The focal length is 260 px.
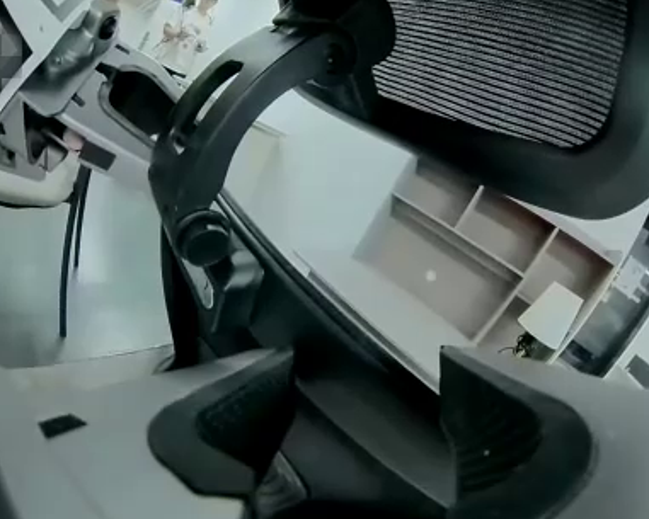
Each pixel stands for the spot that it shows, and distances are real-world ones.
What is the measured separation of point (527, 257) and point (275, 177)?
1.352m

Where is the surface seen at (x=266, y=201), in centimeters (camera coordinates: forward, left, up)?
(154.3, 35.9, 34.8)

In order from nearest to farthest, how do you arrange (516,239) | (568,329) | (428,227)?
(568,329), (516,239), (428,227)

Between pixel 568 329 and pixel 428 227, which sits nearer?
pixel 568 329

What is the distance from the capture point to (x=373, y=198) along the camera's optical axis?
1.094 meters

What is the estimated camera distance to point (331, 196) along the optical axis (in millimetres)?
1264

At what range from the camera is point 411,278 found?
1100 mm

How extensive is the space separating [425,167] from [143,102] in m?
1.065

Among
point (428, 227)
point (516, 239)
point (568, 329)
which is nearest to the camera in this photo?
point (568, 329)

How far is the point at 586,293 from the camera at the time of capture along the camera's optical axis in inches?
25.68

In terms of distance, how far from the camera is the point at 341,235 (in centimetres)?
121.5

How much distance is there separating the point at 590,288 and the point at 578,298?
192 mm

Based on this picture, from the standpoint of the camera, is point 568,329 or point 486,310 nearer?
point 568,329

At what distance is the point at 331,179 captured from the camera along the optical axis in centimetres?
126.1

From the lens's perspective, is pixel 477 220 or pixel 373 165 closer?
pixel 477 220

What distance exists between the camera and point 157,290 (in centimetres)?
96.8

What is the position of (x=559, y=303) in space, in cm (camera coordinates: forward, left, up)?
(60.2, -70.9, -15.9)

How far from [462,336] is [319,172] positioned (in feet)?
3.397

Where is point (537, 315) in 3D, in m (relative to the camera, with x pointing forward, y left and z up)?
(0.642, -0.652, -0.196)

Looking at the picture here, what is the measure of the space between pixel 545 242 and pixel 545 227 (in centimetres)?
6.3

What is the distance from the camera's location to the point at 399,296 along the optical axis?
1020mm

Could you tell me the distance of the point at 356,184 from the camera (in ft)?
3.820

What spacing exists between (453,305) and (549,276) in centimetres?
39.3
